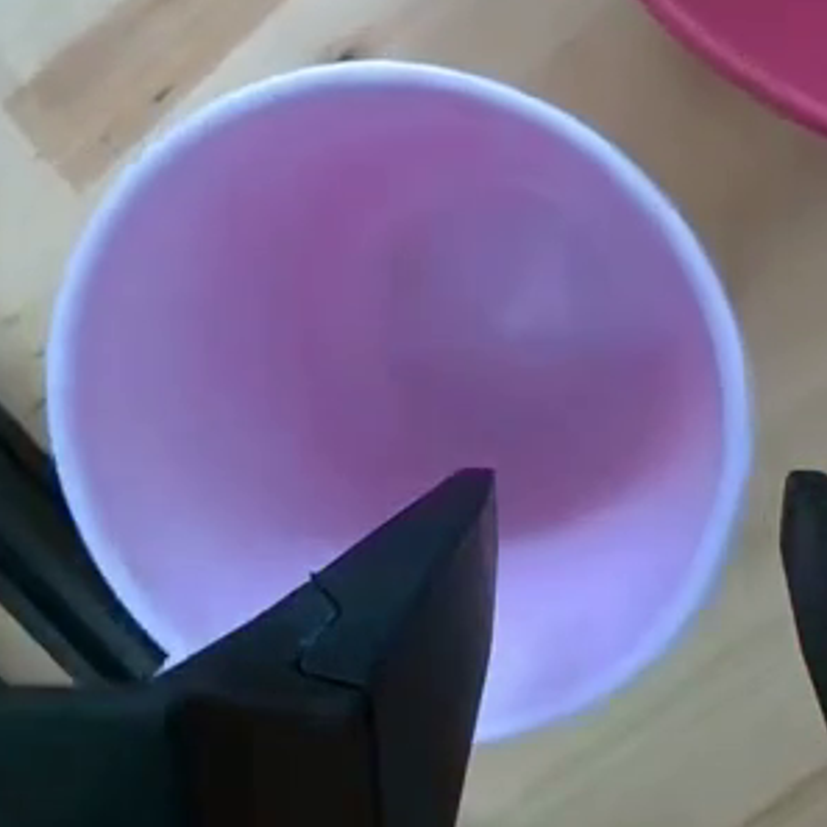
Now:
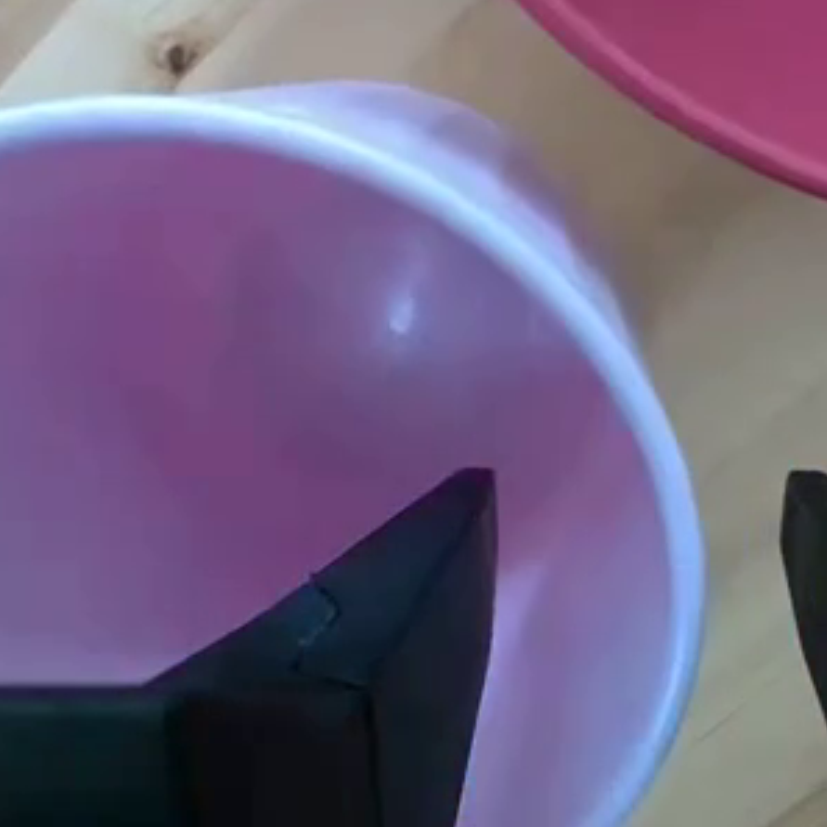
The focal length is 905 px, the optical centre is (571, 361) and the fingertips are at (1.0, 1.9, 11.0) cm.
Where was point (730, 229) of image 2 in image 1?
[798, 219]
